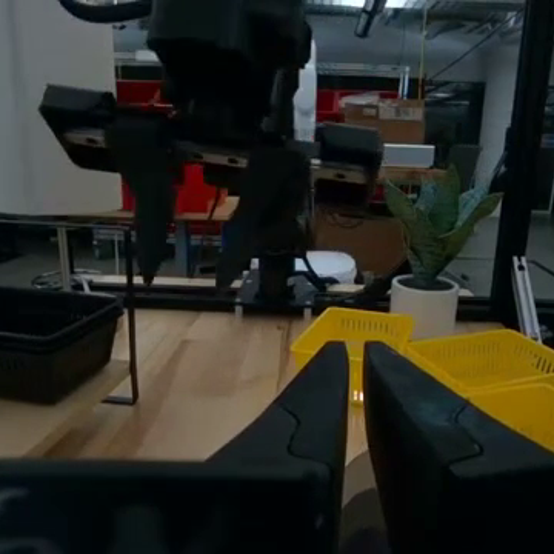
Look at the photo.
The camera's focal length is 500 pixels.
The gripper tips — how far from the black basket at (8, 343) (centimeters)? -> 37.6
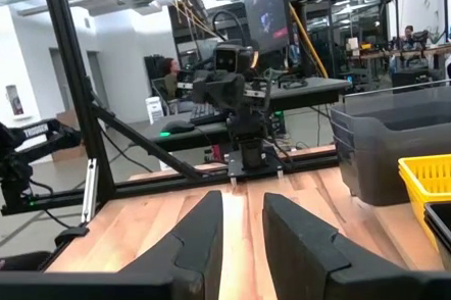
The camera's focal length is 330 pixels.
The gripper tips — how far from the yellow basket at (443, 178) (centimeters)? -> 38.8
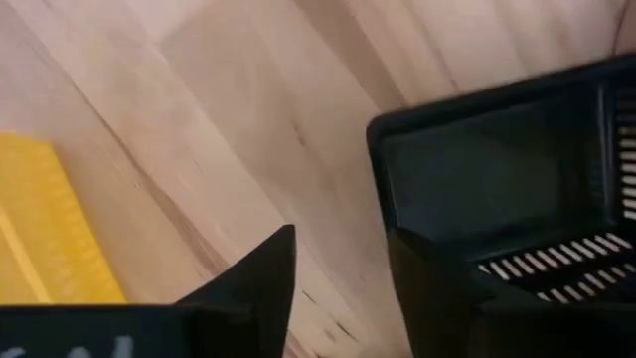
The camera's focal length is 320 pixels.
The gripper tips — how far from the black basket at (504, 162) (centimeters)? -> 12.8
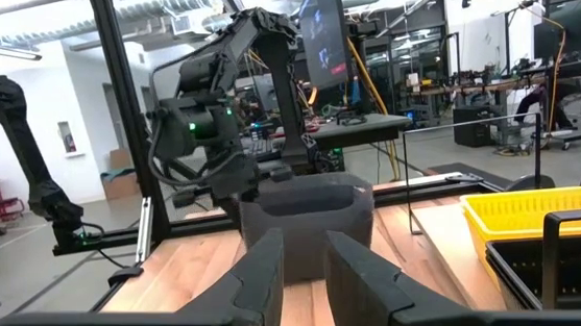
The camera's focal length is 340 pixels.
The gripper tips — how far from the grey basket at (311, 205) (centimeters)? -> 41.3
